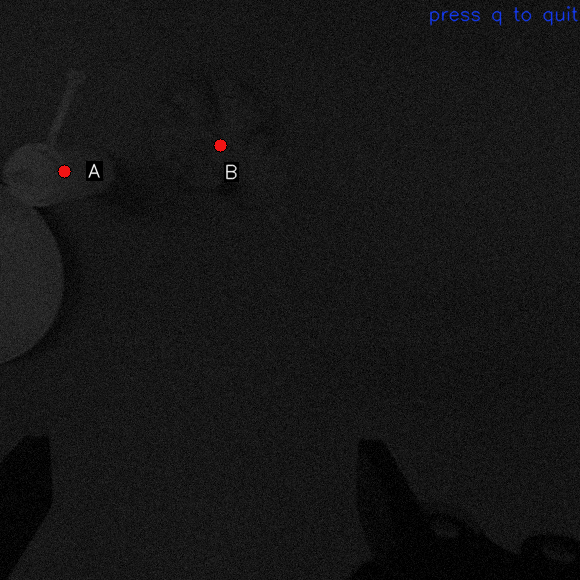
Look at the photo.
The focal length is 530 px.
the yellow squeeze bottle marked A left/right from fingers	4.8 inches left
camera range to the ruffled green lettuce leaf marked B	20.1 inches
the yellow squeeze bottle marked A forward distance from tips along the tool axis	9.7 inches
